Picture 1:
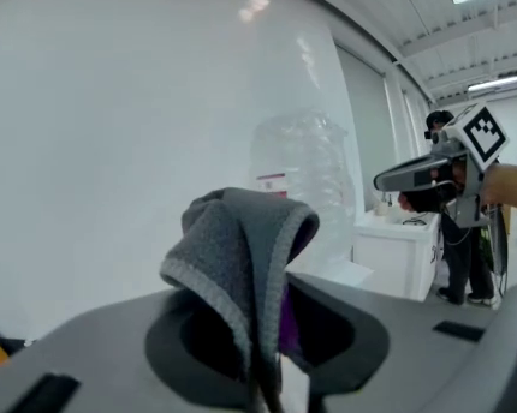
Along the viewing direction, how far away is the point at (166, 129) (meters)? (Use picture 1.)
0.612 metres
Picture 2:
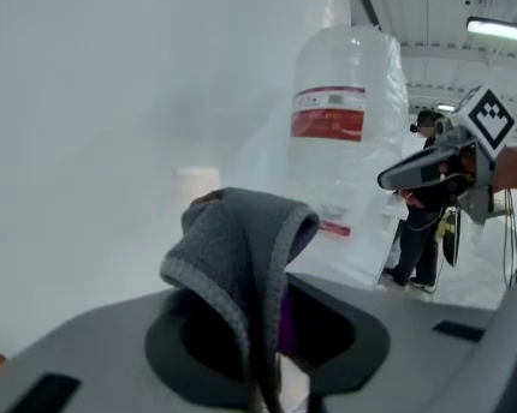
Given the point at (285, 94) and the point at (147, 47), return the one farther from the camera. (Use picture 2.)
the point at (285, 94)
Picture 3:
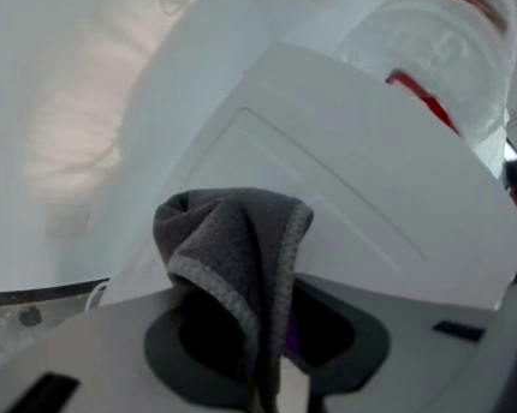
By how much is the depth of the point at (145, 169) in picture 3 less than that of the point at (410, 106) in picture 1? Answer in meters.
1.897 metres
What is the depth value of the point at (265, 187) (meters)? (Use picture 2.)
0.703 metres
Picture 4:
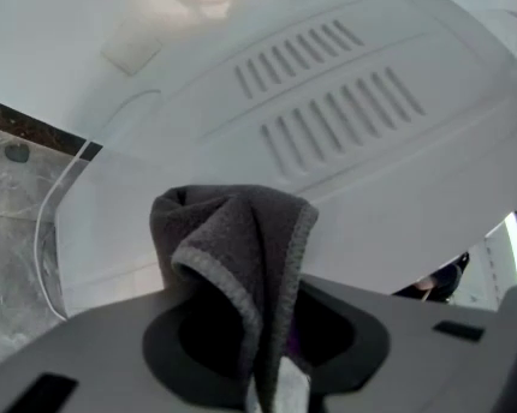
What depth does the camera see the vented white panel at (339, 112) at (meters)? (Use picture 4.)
0.121 metres
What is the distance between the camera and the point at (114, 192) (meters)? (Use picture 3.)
0.333 metres
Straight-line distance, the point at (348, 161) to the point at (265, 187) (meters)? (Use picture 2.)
0.420 metres
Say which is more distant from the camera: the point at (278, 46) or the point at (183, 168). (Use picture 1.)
the point at (278, 46)
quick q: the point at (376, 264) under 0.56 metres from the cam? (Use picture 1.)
nope
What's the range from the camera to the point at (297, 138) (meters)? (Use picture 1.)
0.412 metres
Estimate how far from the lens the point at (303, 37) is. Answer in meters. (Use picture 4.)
0.128 metres
